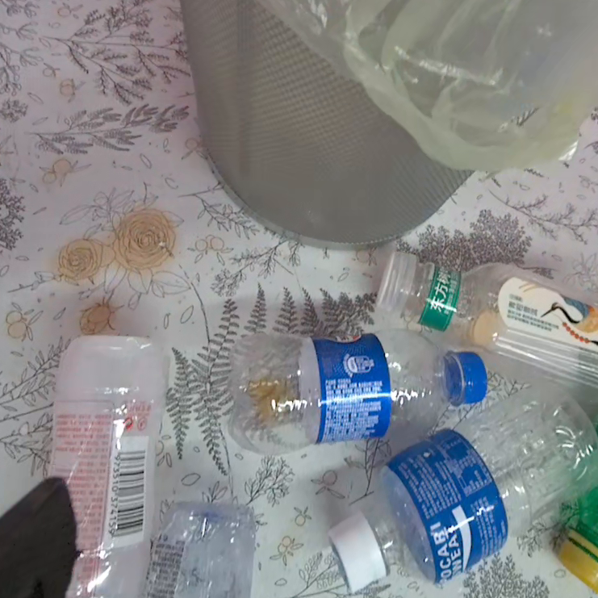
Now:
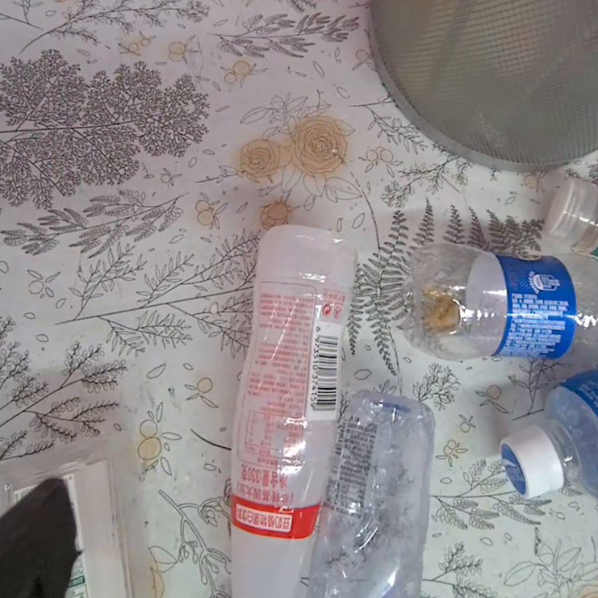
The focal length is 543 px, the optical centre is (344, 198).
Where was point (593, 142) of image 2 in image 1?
[414, 216]
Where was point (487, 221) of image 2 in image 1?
[320, 300]
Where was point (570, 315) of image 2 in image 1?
[385, 395]
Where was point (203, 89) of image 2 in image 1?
[19, 192]
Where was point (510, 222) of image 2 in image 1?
[343, 298]
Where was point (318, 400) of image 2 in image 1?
[119, 525]
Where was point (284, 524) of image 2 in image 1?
out of view
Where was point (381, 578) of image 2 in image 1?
out of view
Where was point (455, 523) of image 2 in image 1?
out of view
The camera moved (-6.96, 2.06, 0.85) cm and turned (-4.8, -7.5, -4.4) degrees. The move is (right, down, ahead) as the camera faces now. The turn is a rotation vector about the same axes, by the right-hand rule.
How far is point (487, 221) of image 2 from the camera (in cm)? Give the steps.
Same point in image 1: (320, 300)
Lens distortion: small, but non-square pixels can throw off triangulation
Depth ≈ 37.5 cm
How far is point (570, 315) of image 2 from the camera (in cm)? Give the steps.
Same point in image 1: (385, 395)
Lens distortion: small, but non-square pixels can throw off triangulation
Depth ≈ 30.3 cm
